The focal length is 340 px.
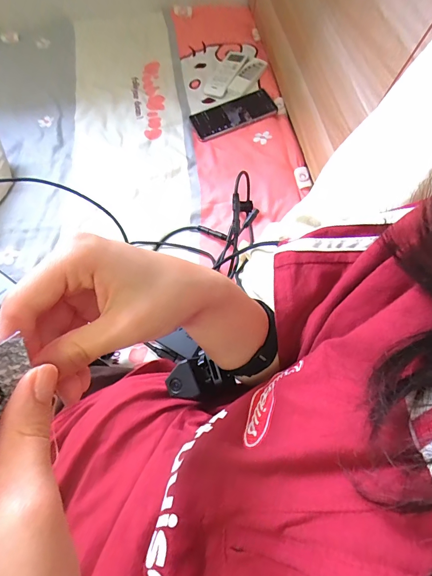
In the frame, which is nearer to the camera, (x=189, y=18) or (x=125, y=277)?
(x=125, y=277)

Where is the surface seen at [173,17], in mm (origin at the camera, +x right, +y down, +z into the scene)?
(-106, -665, 832)

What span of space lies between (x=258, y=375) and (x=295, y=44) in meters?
0.624

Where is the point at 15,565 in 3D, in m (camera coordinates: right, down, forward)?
(-0.057, 0.079, 0.096)

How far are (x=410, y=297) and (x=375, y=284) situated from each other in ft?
0.106

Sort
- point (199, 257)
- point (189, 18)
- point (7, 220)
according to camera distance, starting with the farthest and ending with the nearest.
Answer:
1. point (189, 18)
2. point (7, 220)
3. point (199, 257)

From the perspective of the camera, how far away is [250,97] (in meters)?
0.683

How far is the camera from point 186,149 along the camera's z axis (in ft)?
2.111

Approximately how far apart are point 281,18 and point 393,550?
84.9 cm

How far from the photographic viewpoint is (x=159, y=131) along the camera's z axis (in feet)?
2.231

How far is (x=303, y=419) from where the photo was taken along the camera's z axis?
0.556ft

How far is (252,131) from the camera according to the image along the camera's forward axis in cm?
64.4

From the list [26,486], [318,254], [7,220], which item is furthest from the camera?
[7,220]

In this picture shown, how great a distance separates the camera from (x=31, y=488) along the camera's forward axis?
11.0 cm

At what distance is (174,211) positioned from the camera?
585mm

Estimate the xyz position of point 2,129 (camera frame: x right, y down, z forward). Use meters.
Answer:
(-0.439, -0.326, 0.696)

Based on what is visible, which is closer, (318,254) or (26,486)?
(26,486)

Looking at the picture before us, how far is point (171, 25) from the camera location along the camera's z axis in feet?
2.666

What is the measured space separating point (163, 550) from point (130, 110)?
755 mm

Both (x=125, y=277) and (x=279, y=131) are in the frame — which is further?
(x=279, y=131)

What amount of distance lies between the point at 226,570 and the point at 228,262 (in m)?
0.356

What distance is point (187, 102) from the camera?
0.708 meters

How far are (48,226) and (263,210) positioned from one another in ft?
1.212
